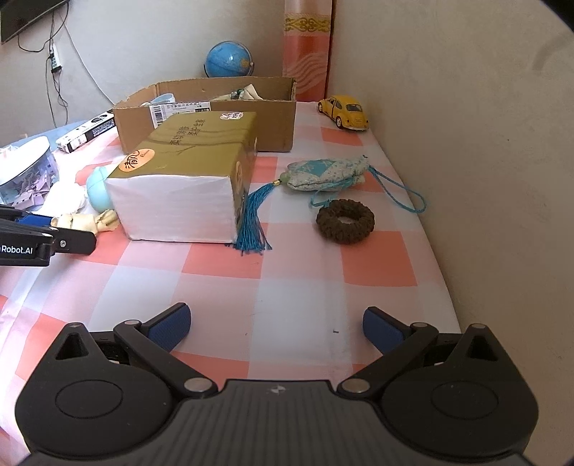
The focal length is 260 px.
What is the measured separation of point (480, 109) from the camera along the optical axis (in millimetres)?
134

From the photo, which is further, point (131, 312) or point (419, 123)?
point (419, 123)

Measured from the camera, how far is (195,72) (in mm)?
1066

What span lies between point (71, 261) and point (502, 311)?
1.051 feet

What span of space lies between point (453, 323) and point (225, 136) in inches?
8.53

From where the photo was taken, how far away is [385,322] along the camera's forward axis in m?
0.106

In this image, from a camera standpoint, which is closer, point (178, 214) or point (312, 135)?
point (178, 214)

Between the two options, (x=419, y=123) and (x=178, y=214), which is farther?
(x=419, y=123)

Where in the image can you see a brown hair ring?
(345, 221)

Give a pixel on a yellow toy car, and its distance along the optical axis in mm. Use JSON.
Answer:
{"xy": [343, 112], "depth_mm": 359}

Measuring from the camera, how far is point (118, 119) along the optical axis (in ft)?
0.857

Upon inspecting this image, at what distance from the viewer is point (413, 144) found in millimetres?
248

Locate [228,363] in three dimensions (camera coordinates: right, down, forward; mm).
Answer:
(-27, 64, 133)

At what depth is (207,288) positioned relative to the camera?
0.168 m

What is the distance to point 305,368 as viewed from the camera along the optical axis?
13.2 centimetres

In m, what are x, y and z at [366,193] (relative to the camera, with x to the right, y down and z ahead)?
(0.086, -0.050, 0.247)

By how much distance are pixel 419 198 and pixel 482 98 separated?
0.125 meters

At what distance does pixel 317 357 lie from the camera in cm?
13.6

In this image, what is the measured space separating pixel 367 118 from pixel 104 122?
473 mm
